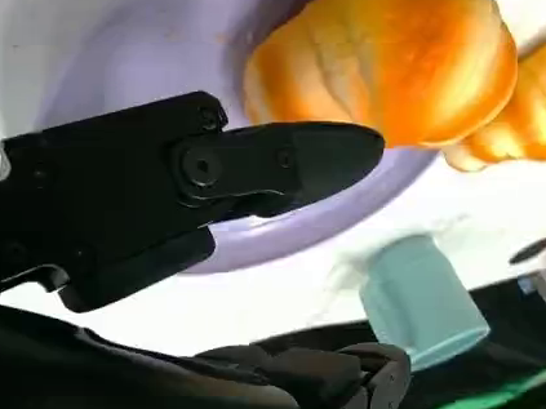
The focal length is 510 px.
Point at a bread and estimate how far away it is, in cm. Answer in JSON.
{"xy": [404, 52], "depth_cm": 16.5}
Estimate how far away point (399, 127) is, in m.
0.182
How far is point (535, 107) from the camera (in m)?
0.279
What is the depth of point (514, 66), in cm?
19.4
